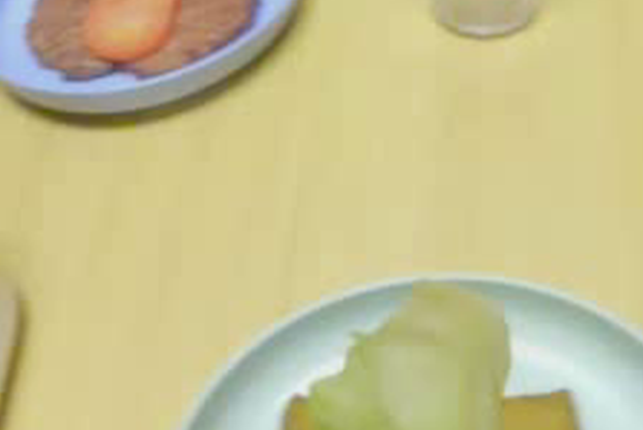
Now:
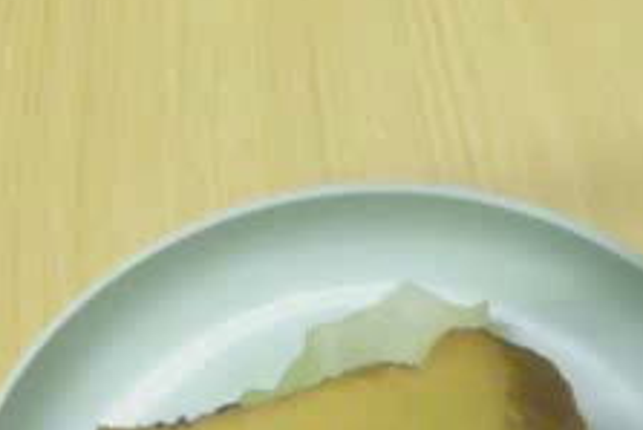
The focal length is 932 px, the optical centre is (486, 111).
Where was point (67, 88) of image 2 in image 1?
[290, 177]
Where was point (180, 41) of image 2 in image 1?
[379, 165]
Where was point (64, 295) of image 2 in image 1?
[265, 315]
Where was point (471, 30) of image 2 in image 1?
[582, 200]
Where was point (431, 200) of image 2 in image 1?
[541, 299]
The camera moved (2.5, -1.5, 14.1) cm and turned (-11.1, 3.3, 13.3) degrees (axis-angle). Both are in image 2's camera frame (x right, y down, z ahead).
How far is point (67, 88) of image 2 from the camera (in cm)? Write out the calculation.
In image 1: (290, 177)
Lens distortion: too large to triangulate
Estimated depth ≈ 29.6 cm
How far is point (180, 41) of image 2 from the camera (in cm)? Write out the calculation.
In image 1: (379, 165)
Lens distortion: too large to triangulate
Estimated depth ≈ 30.3 cm
